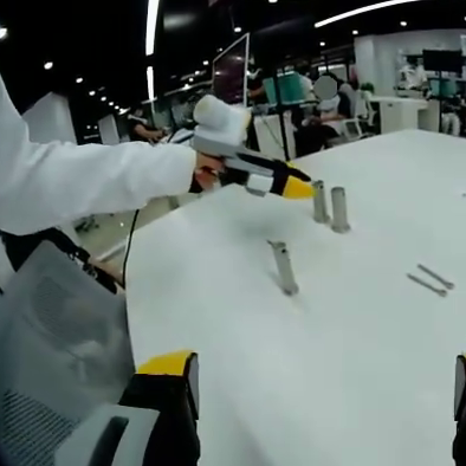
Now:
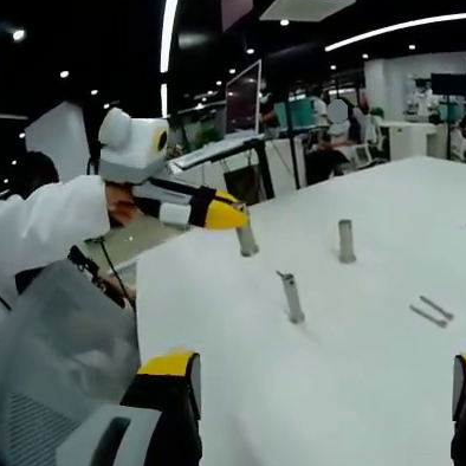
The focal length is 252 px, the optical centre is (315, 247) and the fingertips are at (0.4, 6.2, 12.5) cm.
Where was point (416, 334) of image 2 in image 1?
[413, 305]
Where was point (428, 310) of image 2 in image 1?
[427, 279]
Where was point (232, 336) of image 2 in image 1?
[223, 310]
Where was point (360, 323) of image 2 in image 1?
[355, 293]
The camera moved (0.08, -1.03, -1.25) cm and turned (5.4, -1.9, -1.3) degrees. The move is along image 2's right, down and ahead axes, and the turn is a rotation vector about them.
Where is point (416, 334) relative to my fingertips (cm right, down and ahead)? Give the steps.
Match in image 1: (413, 305)
Lens distortion: too large to triangulate
Estimated depth ~ 24.6 cm
Right of the camera ~ 11.0 cm
Down from the camera ~ 9.5 cm
From the fingertips = (right, down, depth) - fingertips = (11.0, 9.5, 24.6) - (0.4, 6.2, 12.5) = (10.6, 3.3, 12.1) cm
Would closing now pinch that exact spot? no
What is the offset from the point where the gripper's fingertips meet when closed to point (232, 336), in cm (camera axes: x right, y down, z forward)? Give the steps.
Match in image 1: (223, 310)
Lens distortion: too large to triangulate
Estimated depth ~ 27.6 cm
Right of the camera ~ -9.9 cm
Down from the camera ~ 10.7 cm
From the fingertips = (right, down, depth) - fingertips = (-9.9, 10.7, 27.6) - (0.4, 6.2, 12.5) = (-10.3, 4.5, 15.1) cm
Would closing now pinch that exact spot? no
